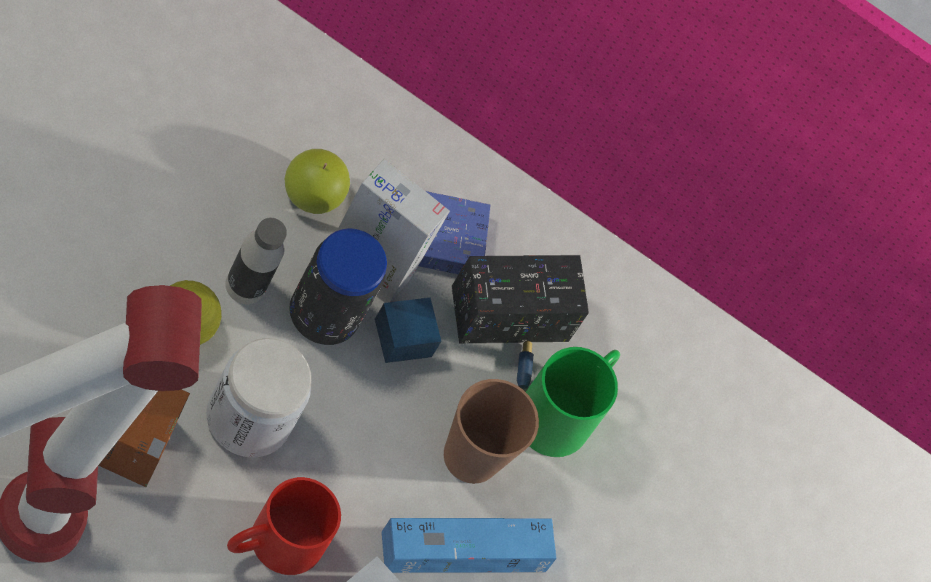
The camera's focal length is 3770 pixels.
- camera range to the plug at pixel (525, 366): 3.90 m
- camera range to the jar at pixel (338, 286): 3.75 m
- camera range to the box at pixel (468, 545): 3.77 m
